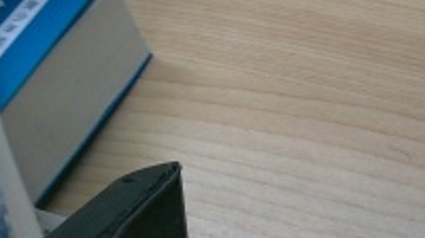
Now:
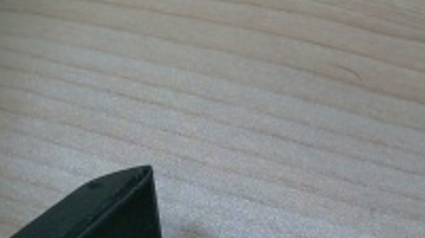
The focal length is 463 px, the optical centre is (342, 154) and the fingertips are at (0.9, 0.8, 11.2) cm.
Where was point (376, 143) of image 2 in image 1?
out of view
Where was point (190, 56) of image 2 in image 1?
[282, 144]
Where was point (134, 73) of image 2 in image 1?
[243, 159]
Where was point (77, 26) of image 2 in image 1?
[195, 123]
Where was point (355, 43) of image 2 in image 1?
[404, 129]
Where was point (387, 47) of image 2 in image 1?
out of view
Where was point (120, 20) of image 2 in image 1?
[226, 116]
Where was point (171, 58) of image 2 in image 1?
[268, 146]
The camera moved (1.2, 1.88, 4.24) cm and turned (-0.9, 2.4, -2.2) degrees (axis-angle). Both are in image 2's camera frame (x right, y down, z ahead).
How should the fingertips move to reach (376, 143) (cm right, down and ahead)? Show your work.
Same point in image 1: out of view, so can't triangulate
Depth ≈ 11.0 cm
Right of the camera = (x - centre x) × depth / focal length = (376 - 342) × 11.0 / 463 = 0.8 cm
Down from the camera = (y - centre y) × depth / focal length = (143 - 154) × 11.0 / 463 = -0.3 cm
Offset = (right, down, depth) - fingertips = (0.8, -0.3, 11.0) - (0.9, 0.8, 11.2) = (-0.1, -1.1, -0.2) cm
Between the fingers? maybe
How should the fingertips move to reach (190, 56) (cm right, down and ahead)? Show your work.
Same point in image 1: (282, 144)
Lens distortion: small
Corrected for the turn = (282, 144) rotated by (0.9, -2.4, 2.2) degrees = (263, 134)
Disparity in y = 134 - 56 = 78 px
Pixels from centre = 134 - 154 = -20 px
Depth = (focal length × move down - pixels from centre × move ahead) / disparity = (463 × 1.88 - (-20) × 4.24) / 78 = (870.44 - (-84.8)) / 78 = 955.24 / 78 = 12.2 cm
Right of the camera = (x - centre x) × depth / focal length = (190 - 342) × 12.2 / 463 = -4.0 cm
Down from the camera = (y - centre y) × depth / focal length = (56 - 154) × 12.2 / 463 = -2.6 cm
Offset = (right, down, depth) - fingertips = (-4.0, -2.6, 12.2) - (0.9, 0.8, 11.2) = (-4.9, -3.4, 1.0) cm
Between the fingers? no
